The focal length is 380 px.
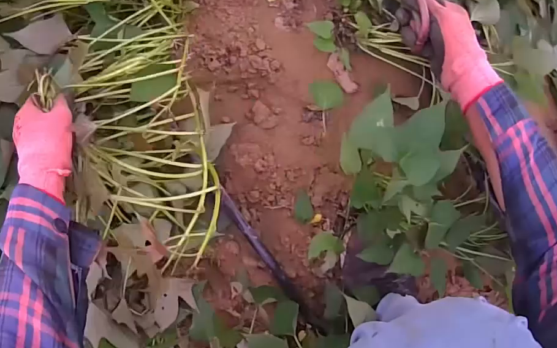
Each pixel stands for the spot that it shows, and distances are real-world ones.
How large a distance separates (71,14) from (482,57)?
0.497 meters

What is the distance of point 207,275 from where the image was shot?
0.550 m

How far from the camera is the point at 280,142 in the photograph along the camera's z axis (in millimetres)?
543

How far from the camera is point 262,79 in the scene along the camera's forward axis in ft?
1.768

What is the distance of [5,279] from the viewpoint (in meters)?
0.246

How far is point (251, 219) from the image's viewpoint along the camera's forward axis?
0.579m

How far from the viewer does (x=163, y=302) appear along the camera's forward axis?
1.585 ft

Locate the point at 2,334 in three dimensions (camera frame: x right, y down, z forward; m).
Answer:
(-0.204, 0.116, 0.210)

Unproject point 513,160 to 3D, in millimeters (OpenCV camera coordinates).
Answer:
(232, -23, 321)

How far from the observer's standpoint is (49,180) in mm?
314

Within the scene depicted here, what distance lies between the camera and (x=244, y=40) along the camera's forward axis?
51.4 centimetres

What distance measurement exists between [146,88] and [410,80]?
0.355m

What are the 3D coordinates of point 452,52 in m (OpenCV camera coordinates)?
(0.188, -0.132, 0.357)

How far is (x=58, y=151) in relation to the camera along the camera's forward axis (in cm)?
33.1
